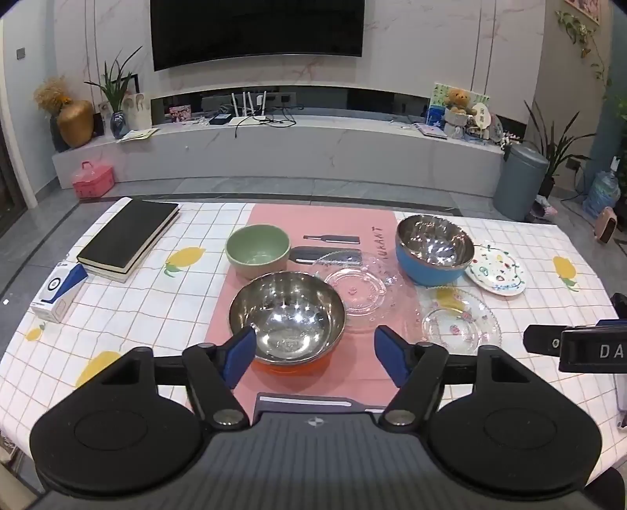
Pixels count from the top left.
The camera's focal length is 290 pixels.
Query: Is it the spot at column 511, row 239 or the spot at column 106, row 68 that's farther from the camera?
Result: The spot at column 106, row 68, I'd say.
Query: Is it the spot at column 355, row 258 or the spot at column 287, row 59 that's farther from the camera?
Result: The spot at column 287, row 59, I'd say.
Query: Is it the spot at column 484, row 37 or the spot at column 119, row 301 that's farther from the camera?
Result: The spot at column 484, row 37, I'd say.
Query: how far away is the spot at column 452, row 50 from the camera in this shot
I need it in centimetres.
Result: Somewhere near 119.3 cm.
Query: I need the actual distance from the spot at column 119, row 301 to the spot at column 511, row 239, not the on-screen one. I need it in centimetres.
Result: I'd say 77.0 cm.
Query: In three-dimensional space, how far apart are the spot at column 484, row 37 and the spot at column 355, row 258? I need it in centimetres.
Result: That's roughly 169.8 cm.
